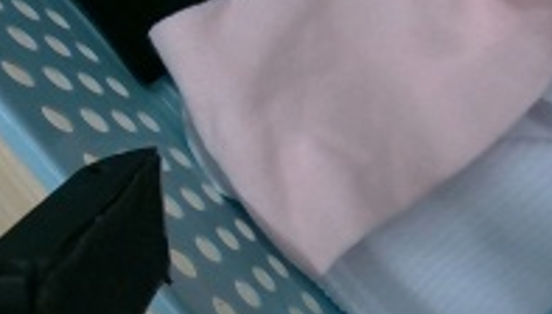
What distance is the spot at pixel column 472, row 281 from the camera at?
185 mm
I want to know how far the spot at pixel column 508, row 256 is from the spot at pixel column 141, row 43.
137 mm
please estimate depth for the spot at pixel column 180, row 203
167 mm
